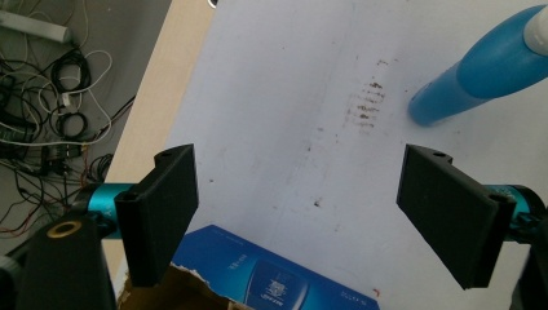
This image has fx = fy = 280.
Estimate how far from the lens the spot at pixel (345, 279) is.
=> Estimated at 37.4 centimetres.
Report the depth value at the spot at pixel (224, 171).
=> Roughly 41.3 centimetres from the viewpoint.
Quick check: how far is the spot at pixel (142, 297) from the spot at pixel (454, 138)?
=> Looks like 41.3 centimetres.
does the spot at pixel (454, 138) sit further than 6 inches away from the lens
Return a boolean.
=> True
